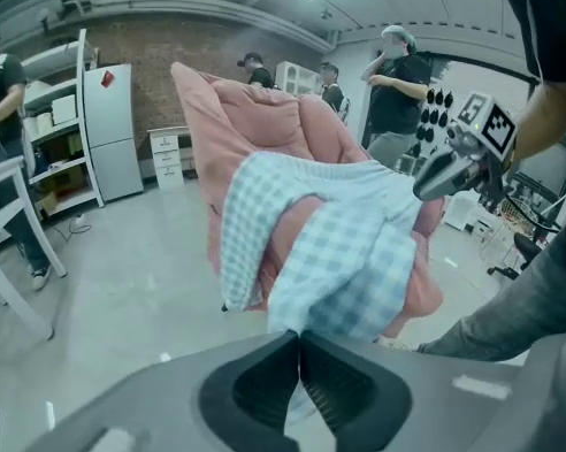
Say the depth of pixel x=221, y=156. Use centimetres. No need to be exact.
28

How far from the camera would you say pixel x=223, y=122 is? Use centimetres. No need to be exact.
30

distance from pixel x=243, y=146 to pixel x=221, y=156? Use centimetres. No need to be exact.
4

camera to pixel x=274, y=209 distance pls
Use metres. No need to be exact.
0.22

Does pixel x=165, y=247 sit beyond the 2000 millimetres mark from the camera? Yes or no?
No

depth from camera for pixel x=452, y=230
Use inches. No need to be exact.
67

